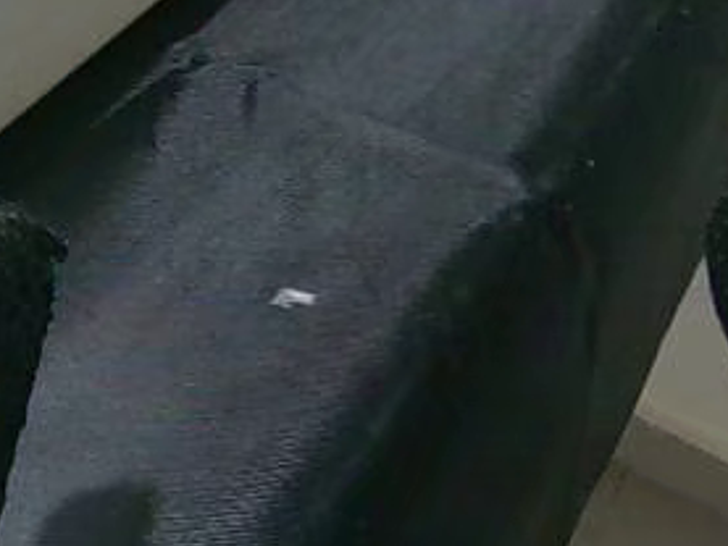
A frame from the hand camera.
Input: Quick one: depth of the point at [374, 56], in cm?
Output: It's about 19.7 cm away.
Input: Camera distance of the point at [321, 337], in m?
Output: 0.153 m or so.
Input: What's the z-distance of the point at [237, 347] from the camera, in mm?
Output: About 151 mm from the camera.
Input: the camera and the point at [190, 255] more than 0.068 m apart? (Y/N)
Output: Y
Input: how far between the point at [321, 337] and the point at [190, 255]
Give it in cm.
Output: ~2.5 cm
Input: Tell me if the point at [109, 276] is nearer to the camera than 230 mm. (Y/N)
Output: Y
